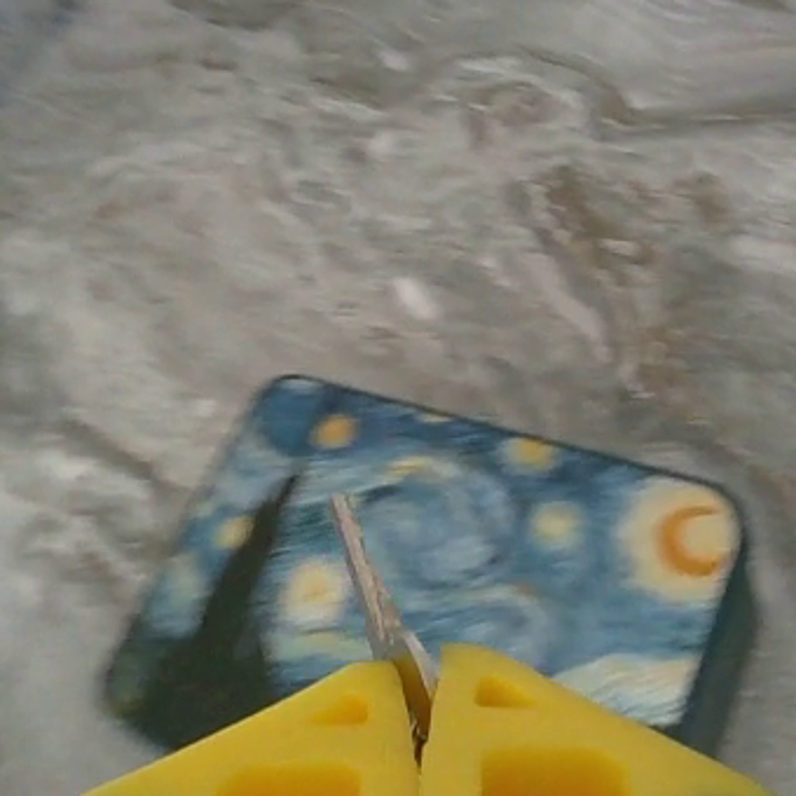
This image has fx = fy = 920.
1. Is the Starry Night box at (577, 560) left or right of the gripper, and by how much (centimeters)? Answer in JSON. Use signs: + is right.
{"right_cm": 4.5}
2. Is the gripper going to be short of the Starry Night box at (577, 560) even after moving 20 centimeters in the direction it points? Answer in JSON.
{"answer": false}
